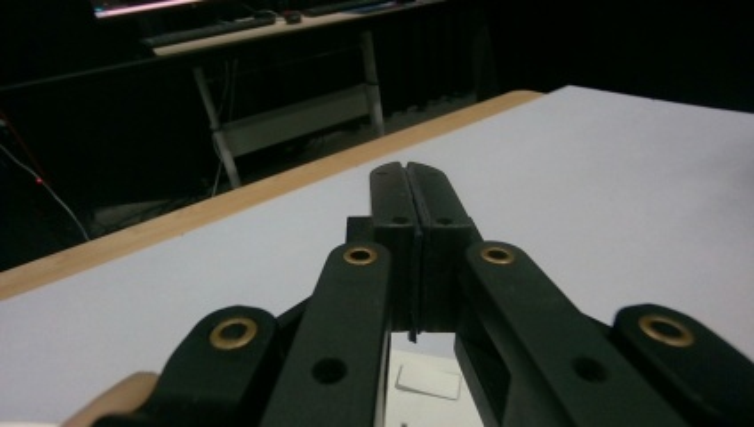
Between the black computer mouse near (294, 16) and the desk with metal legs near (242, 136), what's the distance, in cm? 56.9 centimeters
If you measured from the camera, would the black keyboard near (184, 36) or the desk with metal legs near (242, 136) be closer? the black keyboard
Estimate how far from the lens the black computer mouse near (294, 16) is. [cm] 134.8 centimeters
